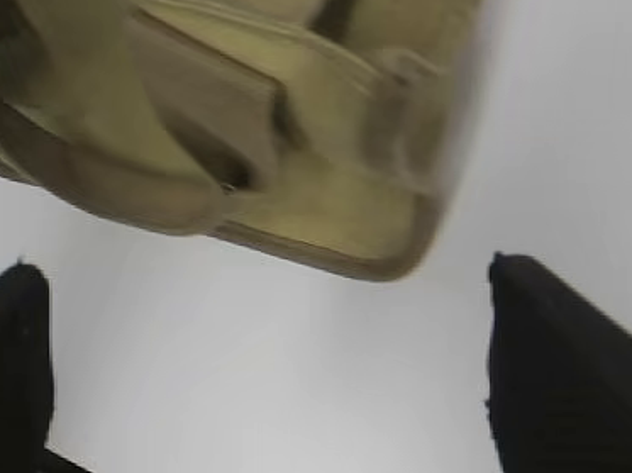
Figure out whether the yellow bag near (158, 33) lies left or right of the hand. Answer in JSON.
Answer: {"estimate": "left"}
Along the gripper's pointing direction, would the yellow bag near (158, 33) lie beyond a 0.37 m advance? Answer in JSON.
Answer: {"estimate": false}
